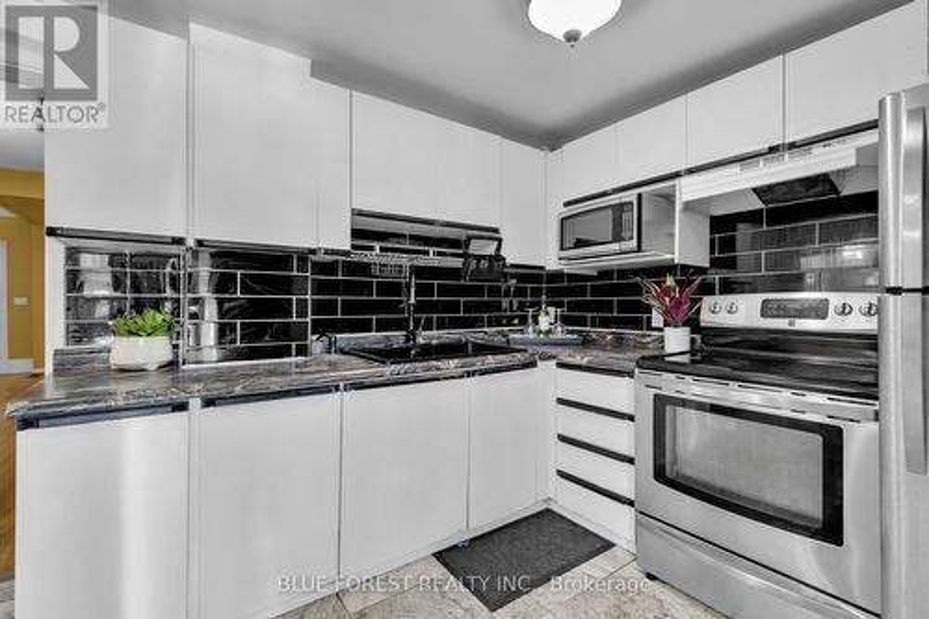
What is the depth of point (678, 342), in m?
2.10
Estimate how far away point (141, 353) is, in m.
1.58
